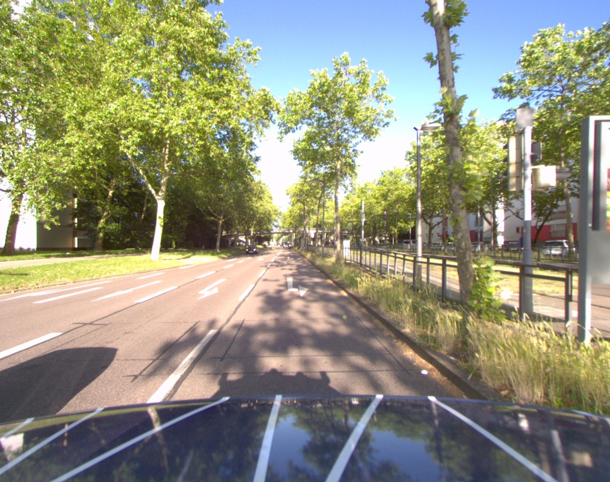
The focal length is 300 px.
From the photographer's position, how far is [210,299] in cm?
909

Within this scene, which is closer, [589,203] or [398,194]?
[589,203]

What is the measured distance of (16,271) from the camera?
12.5m

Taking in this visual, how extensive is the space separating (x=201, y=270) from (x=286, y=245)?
58.9m

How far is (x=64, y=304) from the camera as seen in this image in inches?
328

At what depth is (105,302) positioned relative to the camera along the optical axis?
879 cm

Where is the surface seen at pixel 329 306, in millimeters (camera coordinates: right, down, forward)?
(560, 1703, 7844)

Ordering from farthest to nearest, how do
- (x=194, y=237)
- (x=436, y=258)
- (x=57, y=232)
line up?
(x=194, y=237) > (x=57, y=232) > (x=436, y=258)

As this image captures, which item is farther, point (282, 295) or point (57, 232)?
point (57, 232)

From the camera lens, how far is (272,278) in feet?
46.5

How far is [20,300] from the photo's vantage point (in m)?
8.87

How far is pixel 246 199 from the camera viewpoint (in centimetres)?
4038

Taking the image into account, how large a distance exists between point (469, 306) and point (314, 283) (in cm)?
814

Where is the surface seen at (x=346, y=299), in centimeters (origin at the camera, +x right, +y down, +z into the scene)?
(110, 167, 851)

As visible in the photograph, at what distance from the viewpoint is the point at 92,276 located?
1364 centimetres

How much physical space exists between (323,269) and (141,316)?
383 inches

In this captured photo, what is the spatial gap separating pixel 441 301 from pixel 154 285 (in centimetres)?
1098

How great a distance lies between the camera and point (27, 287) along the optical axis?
10399mm

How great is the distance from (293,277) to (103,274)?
33.2ft

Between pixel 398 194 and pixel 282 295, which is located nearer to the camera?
pixel 282 295

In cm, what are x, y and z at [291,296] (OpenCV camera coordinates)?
(-50, 175, 934)

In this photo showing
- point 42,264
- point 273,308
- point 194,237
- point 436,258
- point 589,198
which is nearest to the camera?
point 589,198

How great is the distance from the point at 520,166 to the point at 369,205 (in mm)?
48543
